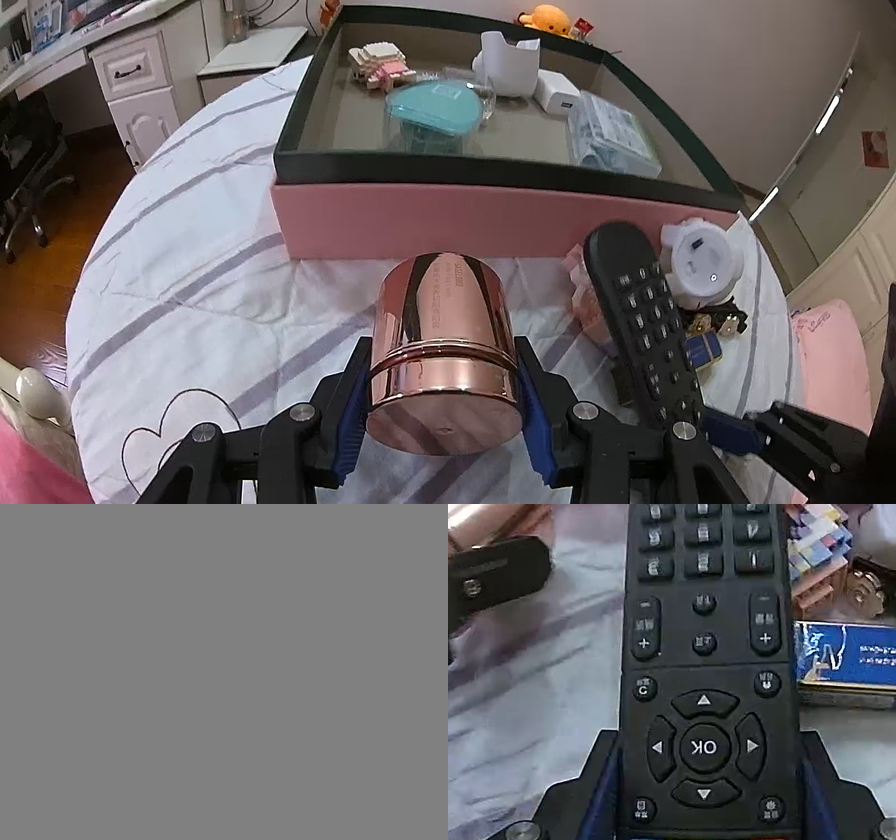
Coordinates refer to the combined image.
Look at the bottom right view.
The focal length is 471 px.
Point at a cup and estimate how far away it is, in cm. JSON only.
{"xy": [471, 506], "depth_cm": 13.8}
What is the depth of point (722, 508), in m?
0.125
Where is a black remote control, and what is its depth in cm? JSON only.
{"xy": [707, 685], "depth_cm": 10.9}
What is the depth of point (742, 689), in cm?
10.7
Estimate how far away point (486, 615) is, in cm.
17.1
